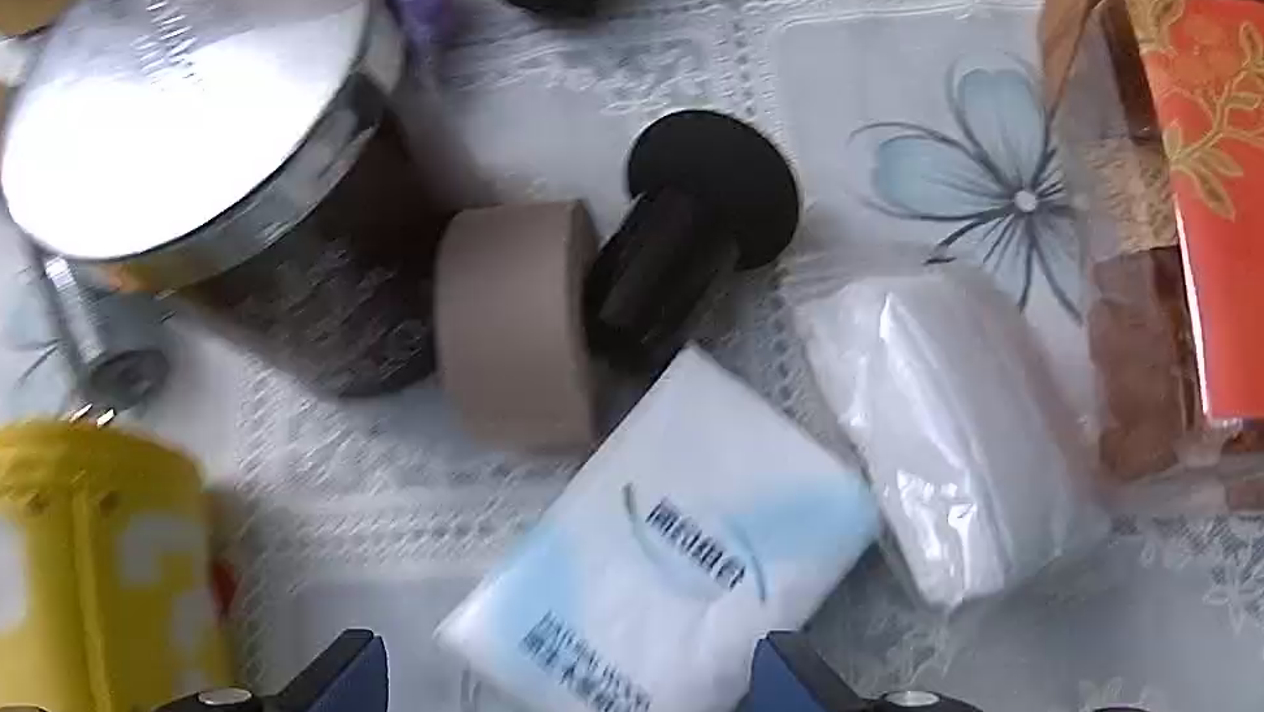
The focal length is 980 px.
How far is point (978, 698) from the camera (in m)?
0.18
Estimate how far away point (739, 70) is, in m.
0.23
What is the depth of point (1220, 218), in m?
0.13
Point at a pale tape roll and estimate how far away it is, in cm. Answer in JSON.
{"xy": [513, 356], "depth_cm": 17.5}
